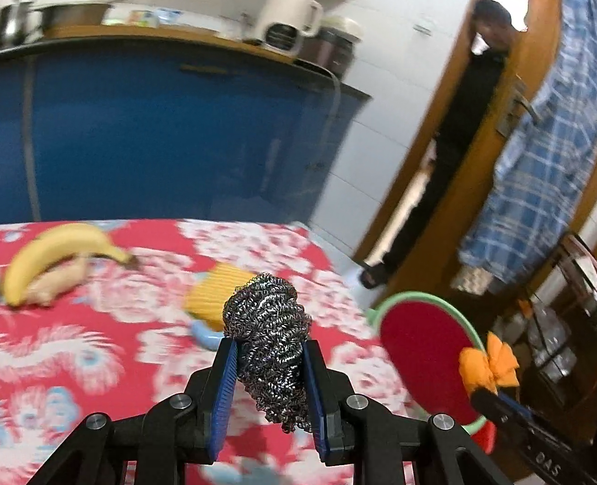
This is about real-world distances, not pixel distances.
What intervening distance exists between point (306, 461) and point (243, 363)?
0.14m

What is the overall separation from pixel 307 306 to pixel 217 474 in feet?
0.68

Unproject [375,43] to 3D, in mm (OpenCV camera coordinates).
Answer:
(367, -914, 1038)

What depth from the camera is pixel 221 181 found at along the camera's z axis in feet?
2.51

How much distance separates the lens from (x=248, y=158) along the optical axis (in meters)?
0.80

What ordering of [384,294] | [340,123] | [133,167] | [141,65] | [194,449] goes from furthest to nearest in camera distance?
1. [340,123]
2. [384,294]
3. [133,167]
4. [141,65]
5. [194,449]

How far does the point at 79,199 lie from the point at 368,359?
55.5cm

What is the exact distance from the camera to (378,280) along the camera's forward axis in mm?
1322

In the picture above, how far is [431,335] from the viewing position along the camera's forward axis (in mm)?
461

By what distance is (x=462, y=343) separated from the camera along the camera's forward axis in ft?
1.39

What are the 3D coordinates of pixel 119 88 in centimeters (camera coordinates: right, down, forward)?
(-30.0, -28.2, 37.5)

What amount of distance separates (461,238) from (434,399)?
1.620 feet

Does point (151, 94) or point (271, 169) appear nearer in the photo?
point (151, 94)

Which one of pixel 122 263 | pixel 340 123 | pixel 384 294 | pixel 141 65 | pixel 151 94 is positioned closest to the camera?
pixel 122 263

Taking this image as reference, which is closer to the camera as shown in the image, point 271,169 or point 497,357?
point 497,357

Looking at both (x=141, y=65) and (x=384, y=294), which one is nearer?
(x=141, y=65)

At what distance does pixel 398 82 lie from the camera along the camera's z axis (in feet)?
3.48

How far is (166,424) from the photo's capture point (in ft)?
0.19

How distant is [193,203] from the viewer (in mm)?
722

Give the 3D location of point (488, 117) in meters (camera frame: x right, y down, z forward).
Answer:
(0.507, -0.344, 0.579)

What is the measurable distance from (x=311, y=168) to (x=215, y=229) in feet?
2.85

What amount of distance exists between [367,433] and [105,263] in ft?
1.00

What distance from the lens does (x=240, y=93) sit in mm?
622
